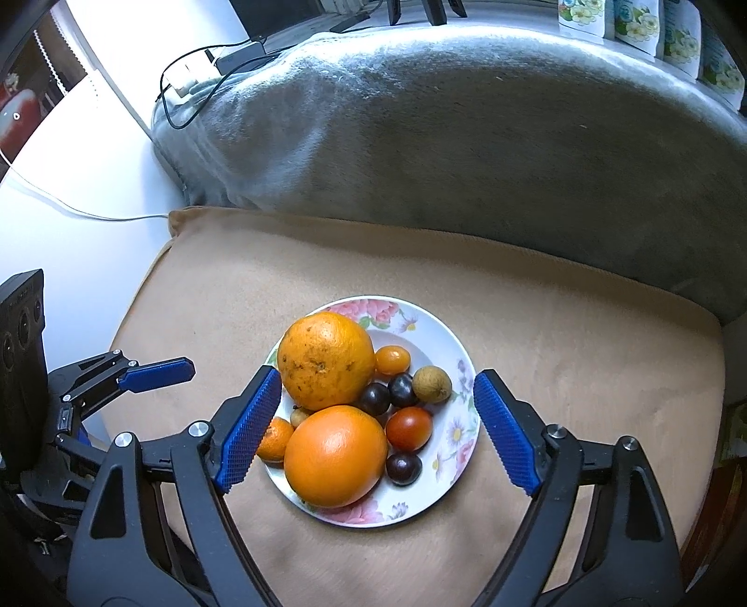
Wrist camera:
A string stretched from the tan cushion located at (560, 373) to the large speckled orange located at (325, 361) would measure 185 mm.
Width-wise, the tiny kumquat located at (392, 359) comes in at 26 mm.
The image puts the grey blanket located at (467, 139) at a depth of 171 mm.
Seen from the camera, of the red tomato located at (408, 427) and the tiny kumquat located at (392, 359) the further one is the tiny kumquat.
